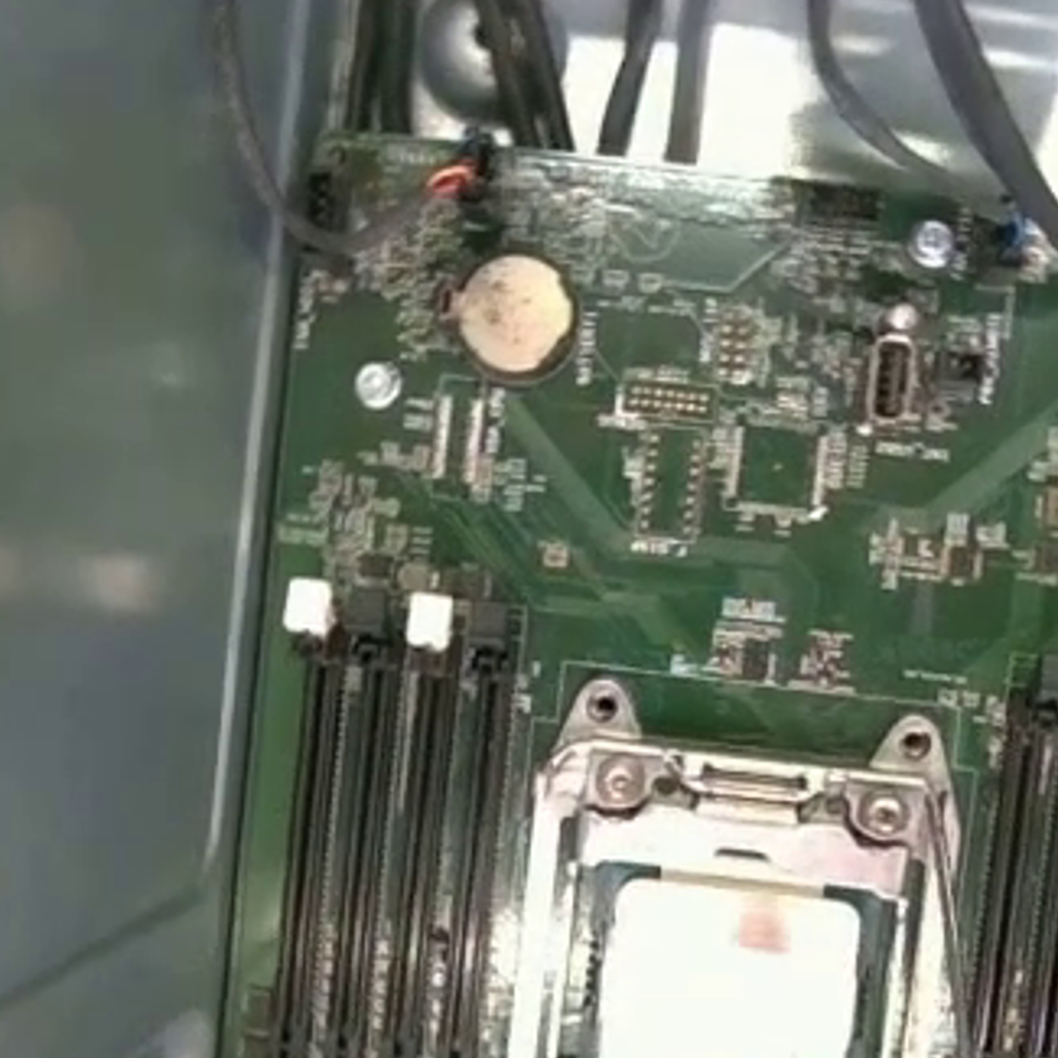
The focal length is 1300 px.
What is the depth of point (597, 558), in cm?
23.0
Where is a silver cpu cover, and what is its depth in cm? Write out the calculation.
Location: (727, 909)
Opposite edges: (522, 955), (950, 995)
Size in pixels = sqrt((950 - 522)^2 + (995 - 955)^2) = 430 px
Actual size: about 7.7 cm
Distance from the camera = focal length * actual size / size in pixels = 1300 * 7.7 / 430 = 23.3 cm
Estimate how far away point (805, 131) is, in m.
0.240
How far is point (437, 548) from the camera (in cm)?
23.0
